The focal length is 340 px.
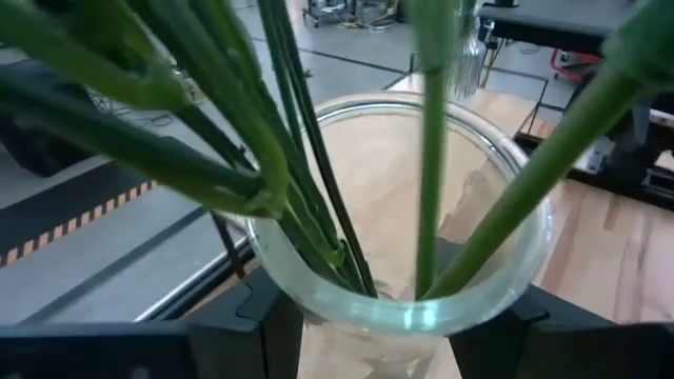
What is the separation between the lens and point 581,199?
52.3cm

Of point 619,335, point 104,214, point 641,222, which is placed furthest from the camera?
point 104,214

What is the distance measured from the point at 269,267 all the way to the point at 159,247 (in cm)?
186.1

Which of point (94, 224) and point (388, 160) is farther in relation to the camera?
point (94, 224)

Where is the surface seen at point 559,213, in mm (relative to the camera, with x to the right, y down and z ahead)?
(328, 30, 504)

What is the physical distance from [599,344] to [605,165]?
2.075ft

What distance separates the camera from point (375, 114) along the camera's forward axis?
117mm

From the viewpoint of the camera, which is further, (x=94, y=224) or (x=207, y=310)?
(x=94, y=224)

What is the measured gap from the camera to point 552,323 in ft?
0.19

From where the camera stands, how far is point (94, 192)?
206.3 cm

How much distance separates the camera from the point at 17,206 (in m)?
1.98

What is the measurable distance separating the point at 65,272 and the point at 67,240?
23.8cm

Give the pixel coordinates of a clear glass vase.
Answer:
(495, 158)

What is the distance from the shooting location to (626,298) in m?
0.39

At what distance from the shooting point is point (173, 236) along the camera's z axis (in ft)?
5.73

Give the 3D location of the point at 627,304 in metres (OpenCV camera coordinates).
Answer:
(0.330, 0.129, 0.387)

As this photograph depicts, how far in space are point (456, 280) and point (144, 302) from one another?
5.521 ft

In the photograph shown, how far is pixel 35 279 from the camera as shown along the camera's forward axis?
1.57 m
